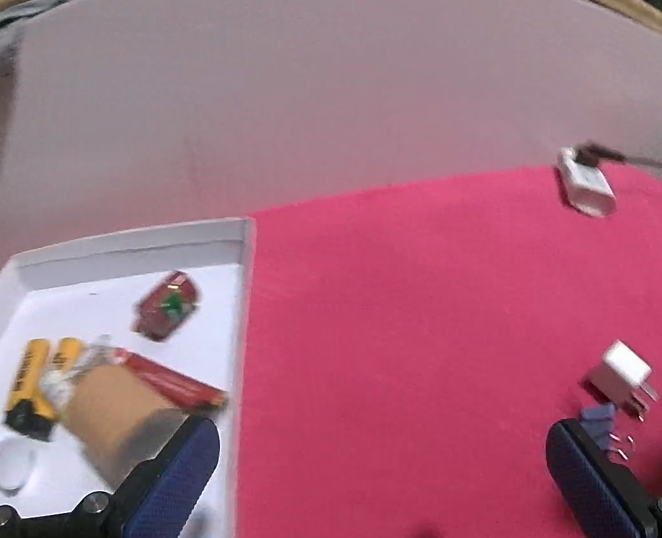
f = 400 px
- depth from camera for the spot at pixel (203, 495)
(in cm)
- Maybe 17 cm.
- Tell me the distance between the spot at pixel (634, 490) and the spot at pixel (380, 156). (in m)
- 0.38 m or so.
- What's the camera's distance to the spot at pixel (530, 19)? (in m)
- Depth: 0.34 m.
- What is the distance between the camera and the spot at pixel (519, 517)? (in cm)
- The spot at pixel (519, 517) sits about 15 cm away.
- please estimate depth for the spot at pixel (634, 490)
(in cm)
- The spot at pixel (634, 490) sits about 6 cm away.
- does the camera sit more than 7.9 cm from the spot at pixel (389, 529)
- yep
